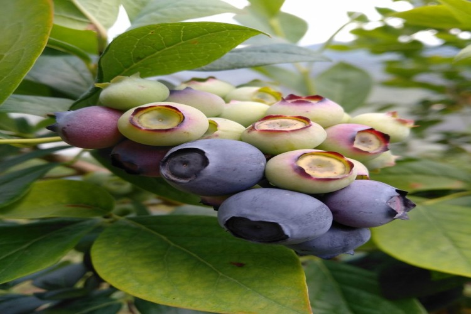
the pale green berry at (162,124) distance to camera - 11 cm
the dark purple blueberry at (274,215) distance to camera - 10 cm
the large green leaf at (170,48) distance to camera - 12 cm
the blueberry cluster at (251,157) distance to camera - 10 cm
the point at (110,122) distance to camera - 11 cm
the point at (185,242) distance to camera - 12 cm
